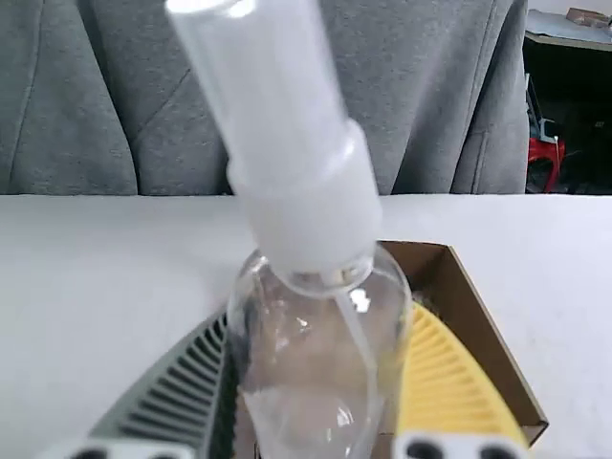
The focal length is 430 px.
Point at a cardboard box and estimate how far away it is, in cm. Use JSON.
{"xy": [436, 274], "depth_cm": 36.1}
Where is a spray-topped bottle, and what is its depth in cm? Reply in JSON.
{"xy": [319, 310], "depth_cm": 8.6}
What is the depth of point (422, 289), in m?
0.366
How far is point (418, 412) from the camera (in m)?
0.082
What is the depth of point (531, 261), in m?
0.422
